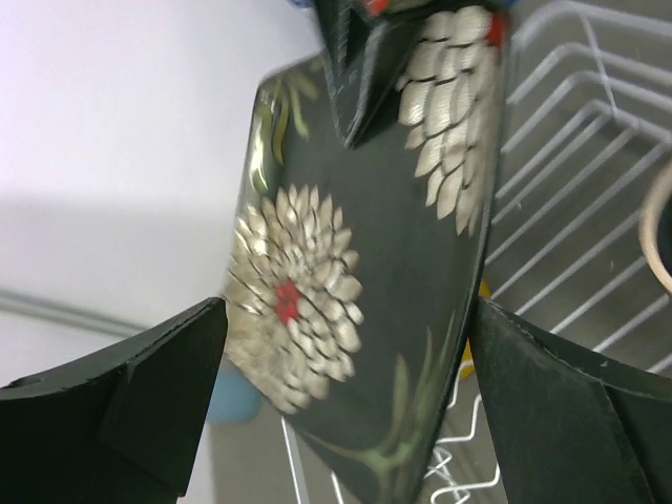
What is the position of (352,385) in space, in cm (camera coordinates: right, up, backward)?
(0.5, -6.1, -18.8)

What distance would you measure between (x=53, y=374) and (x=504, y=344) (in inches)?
4.22

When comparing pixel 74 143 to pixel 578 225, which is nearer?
pixel 578 225

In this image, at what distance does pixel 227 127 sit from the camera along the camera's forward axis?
66.8 cm

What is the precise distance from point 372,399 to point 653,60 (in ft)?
1.29

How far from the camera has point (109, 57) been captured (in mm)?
561

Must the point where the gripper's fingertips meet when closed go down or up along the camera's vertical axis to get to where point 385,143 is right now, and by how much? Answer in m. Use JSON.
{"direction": "up", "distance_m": 0.070}

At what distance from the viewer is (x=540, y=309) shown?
351mm

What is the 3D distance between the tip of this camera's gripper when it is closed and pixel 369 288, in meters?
0.04

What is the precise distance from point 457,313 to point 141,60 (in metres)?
0.61

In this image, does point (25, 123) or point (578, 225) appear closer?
point (578, 225)

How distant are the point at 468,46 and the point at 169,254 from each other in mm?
732

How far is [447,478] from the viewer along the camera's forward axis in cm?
35.5

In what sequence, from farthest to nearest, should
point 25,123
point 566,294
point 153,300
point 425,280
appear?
point 153,300 > point 25,123 > point 566,294 > point 425,280

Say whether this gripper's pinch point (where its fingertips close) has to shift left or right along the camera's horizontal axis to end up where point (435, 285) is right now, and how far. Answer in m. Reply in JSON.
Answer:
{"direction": "right", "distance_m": 0.035}

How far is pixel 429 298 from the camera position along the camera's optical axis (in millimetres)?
159

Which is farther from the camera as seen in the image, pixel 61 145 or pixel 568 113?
pixel 61 145

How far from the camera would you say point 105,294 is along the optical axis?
78.2 centimetres

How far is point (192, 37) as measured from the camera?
0.58m

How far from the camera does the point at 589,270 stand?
0.33 meters

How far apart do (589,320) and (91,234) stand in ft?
2.43

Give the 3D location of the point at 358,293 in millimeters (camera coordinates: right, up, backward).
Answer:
(8, -19, -195)

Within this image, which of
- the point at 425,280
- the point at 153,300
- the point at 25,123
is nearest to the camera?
the point at 425,280

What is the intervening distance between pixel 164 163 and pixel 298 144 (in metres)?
0.50

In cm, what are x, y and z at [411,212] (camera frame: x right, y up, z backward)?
(3.0, 1.7, -17.4)

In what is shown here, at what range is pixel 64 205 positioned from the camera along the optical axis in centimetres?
66.1

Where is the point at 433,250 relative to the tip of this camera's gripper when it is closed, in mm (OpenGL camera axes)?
(35, 20, -12)
